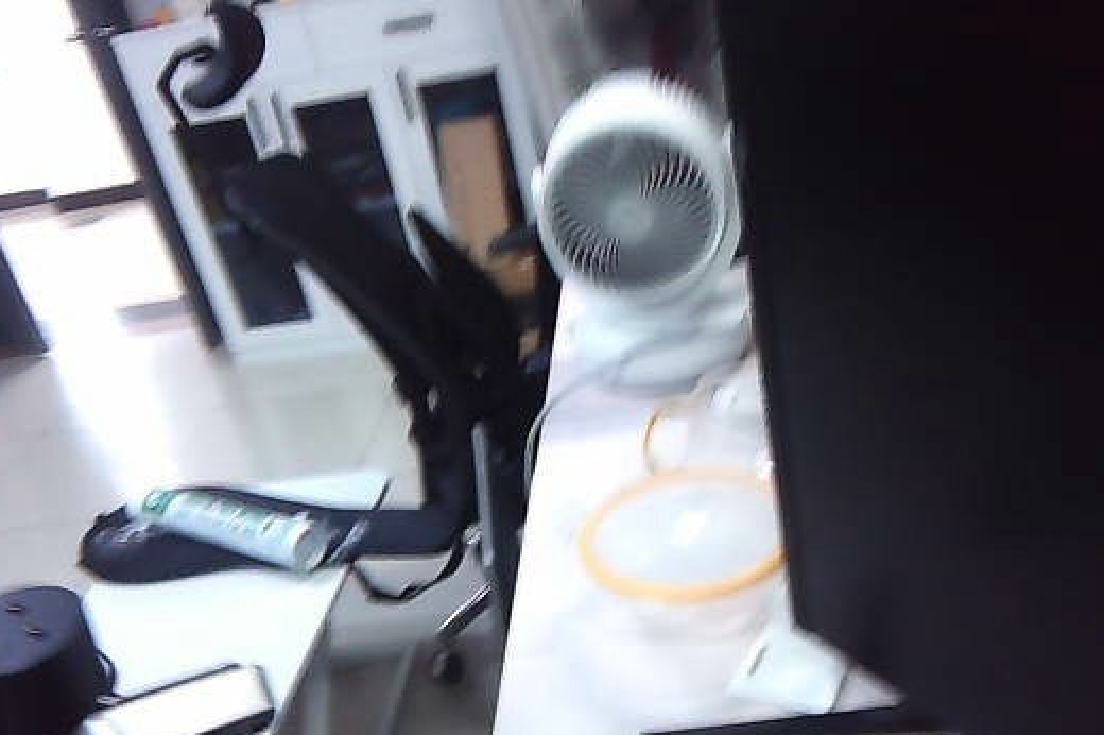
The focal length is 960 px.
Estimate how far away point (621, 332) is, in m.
1.122
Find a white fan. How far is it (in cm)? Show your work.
Position in the image: (640, 224)
Opposite edges: (623, 73), (656, 385)
Apparent span = √((656 − 623)² + (385 − 73)²) = 314 px
Actual span ≈ 33.9 cm
Depth = focal length × actual span / apparent span = 960 × 33.9 / 314 = 103.6 cm
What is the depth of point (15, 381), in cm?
362.7
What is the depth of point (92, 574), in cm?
157.6
